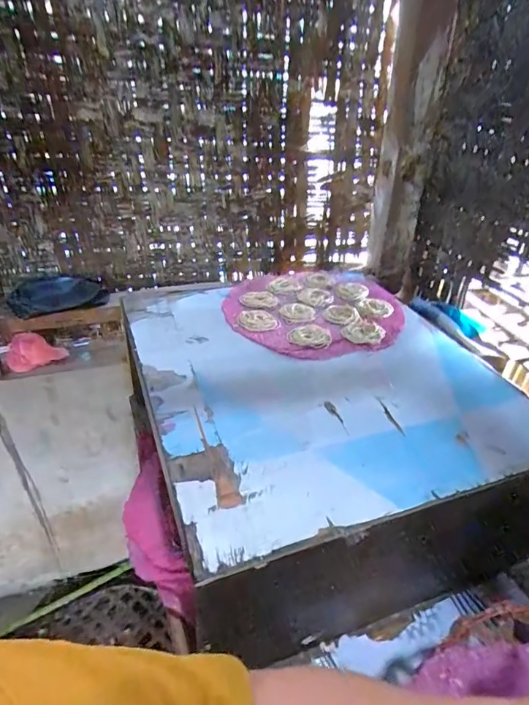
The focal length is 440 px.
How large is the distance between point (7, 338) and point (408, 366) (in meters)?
0.855

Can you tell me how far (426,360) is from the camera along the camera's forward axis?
2.286 feet

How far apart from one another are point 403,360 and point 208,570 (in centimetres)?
43.9

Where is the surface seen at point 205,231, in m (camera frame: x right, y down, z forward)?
(-0.147, -0.303, 1.112)

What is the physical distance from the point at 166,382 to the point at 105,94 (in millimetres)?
715

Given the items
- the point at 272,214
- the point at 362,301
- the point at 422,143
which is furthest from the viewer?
the point at 272,214

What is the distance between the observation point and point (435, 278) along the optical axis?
113.3cm

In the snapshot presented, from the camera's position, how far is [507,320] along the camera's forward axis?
1.134m

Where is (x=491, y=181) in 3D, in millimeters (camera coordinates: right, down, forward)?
(468, -353, 916)

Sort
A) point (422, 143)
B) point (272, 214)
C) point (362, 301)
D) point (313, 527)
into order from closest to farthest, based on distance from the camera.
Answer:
1. point (313, 527)
2. point (362, 301)
3. point (422, 143)
4. point (272, 214)

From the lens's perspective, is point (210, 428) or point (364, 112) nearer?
point (210, 428)

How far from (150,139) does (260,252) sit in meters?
0.371

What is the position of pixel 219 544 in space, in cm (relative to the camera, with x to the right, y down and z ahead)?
(-4.3, 18.5, 42.9)

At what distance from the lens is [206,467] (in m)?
0.505

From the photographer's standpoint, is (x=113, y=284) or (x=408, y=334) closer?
(x=408, y=334)

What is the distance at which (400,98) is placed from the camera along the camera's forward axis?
3.156 feet

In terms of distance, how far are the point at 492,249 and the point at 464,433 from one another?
54.8 cm

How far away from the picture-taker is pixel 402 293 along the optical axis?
1243 millimetres

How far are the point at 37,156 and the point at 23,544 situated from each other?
981mm

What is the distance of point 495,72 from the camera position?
828 mm

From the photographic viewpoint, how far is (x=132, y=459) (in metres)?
1.186

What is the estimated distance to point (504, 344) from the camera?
39.37 inches

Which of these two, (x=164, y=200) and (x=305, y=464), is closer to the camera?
(x=305, y=464)
